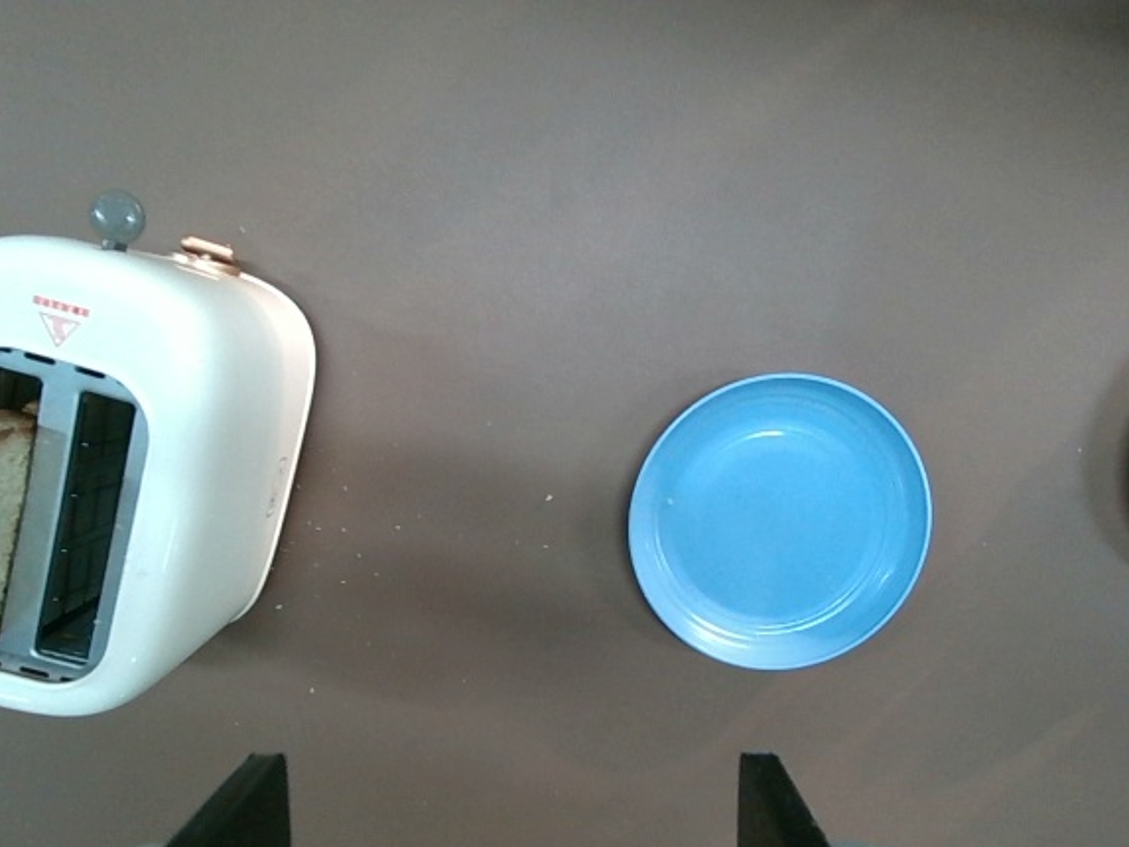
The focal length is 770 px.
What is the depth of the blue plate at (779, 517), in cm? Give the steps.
Actual span: about 20.0 cm
Edge pixels: (629, 521), (930, 521)
Apparent span = 930 - 629 = 301 px
Distance from the camera = focal length * actual span / apparent span = 770 * 20.0 / 301 = 51.2 cm
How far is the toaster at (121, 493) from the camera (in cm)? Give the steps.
Actual span: about 23.9 cm
Edge pixels: (121, 192), (121, 704)
Apparent span = 704 - 192 = 512 px
Distance from the camera = focal length * actual span / apparent span = 770 * 23.9 / 512 = 35.9 cm
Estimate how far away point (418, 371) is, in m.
0.497
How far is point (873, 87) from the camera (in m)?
0.475
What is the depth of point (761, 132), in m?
0.478
